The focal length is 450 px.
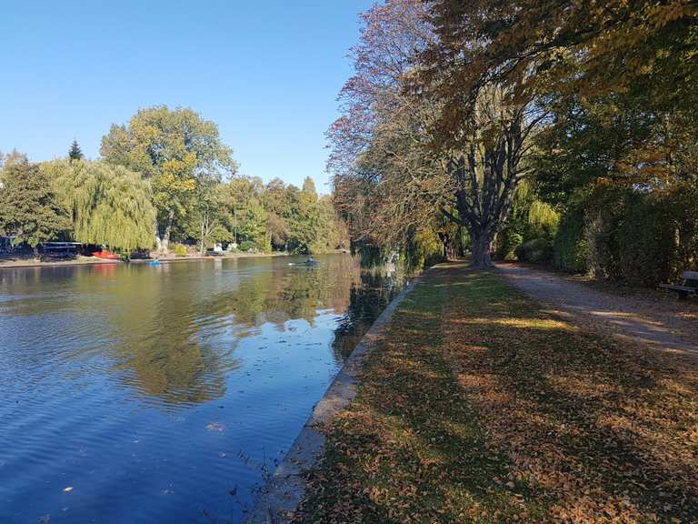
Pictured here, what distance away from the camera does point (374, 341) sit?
343 inches

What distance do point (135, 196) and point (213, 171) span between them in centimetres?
1816

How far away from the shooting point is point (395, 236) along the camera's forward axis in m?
20.9

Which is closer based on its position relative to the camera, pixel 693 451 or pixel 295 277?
pixel 693 451

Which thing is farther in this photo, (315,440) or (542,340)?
(542,340)

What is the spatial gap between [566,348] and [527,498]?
13.8ft

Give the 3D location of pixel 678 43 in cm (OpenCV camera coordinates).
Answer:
(535, -355, 735)

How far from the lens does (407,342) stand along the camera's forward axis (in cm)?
831

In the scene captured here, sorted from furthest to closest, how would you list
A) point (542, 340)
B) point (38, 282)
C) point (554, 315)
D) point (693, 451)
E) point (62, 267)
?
point (62, 267) > point (38, 282) > point (554, 315) > point (542, 340) > point (693, 451)

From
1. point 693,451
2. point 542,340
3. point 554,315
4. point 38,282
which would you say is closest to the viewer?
point 693,451

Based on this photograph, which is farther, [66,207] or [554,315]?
[66,207]

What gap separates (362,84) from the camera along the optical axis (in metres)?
20.6

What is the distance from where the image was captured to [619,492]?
3.21m

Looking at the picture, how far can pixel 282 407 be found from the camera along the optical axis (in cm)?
695

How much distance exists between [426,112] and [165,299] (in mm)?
13671

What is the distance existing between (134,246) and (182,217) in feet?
72.6

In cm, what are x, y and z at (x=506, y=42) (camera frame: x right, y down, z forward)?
(227, -316, 651)

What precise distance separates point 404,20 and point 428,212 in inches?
329

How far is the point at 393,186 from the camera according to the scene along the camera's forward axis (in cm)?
1997

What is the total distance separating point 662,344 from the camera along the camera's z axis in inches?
273

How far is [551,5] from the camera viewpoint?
6258 millimetres

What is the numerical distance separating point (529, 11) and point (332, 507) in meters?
6.81

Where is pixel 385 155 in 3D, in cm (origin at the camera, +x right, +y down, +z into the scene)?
(167, -483, 2047)
